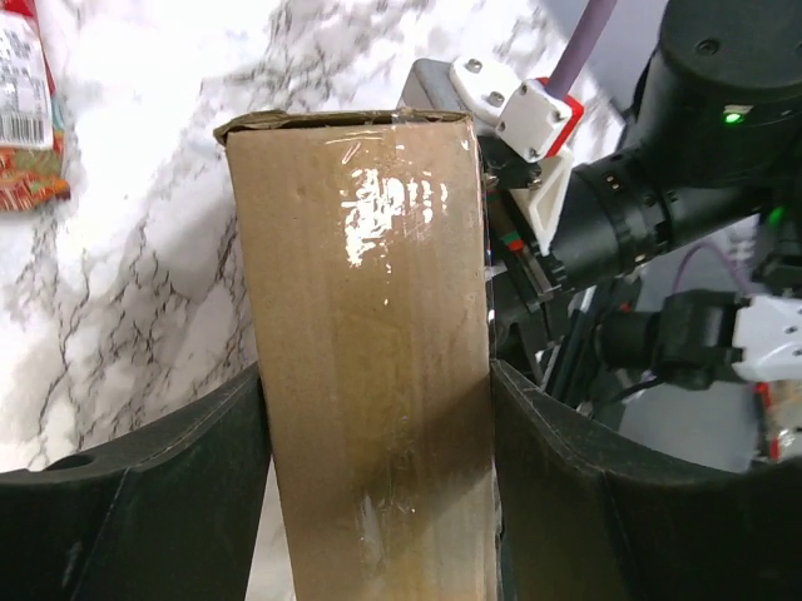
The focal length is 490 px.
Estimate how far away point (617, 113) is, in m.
0.579
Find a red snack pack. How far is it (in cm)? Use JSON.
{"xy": [31, 128], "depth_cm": 24.2}
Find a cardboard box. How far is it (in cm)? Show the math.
Location: (360, 207)
Edge pixels: (261, 365), (487, 346)
Span in the image = sqrt((487 - 261)^2 + (365 - 346)^2) = 227 px
Real span ≈ 6.0 cm
Depth = focal length * real span / span in the image = 490 * 6.0 / 227 = 13.0 cm
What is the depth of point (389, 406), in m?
0.132
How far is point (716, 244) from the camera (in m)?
0.718
